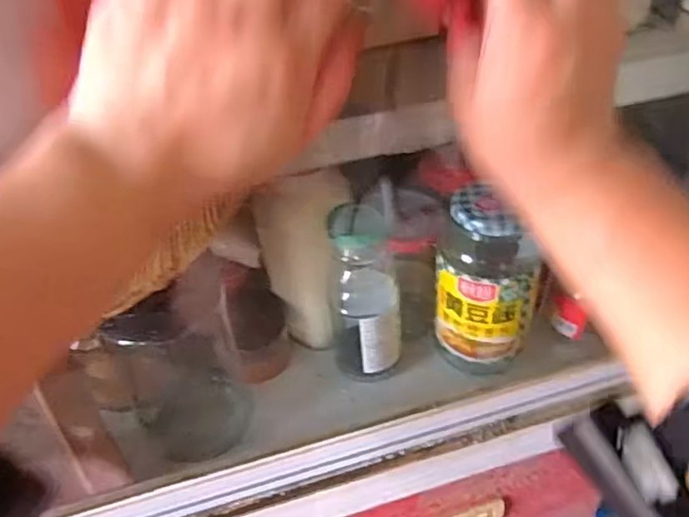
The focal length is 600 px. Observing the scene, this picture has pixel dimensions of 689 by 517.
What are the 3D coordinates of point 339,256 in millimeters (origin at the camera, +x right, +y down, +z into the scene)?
(-4, -2, 483)

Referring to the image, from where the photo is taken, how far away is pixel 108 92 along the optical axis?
22.3 centimetres

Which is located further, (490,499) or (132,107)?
(490,499)

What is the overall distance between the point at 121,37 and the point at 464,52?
138 millimetres

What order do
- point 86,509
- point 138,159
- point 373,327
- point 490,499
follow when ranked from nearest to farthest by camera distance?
point 138,159 → point 86,509 → point 373,327 → point 490,499

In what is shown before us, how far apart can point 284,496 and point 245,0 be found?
1.235 ft

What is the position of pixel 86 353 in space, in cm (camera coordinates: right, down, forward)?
(-21.7, 7.9, 50.3)

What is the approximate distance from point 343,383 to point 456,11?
1.232 ft

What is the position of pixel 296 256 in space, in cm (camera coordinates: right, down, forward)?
(-4.2, -0.2, 52.1)

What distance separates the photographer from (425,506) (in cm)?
59.2

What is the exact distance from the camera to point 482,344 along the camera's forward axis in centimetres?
51.5

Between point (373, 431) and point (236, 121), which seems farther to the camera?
point (373, 431)

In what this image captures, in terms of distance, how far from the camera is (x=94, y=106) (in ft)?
0.74

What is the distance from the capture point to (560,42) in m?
0.23

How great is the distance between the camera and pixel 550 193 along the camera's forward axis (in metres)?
0.26

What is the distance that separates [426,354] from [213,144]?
1.226 ft

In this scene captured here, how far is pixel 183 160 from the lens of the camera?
22.7cm

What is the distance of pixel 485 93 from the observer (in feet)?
0.84

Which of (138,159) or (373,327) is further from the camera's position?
(373,327)

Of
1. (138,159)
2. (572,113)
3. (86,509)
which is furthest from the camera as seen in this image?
(86,509)

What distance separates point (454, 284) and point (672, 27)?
0.814 feet

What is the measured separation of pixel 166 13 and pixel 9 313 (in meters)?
0.12

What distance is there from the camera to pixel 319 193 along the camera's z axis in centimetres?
50.0
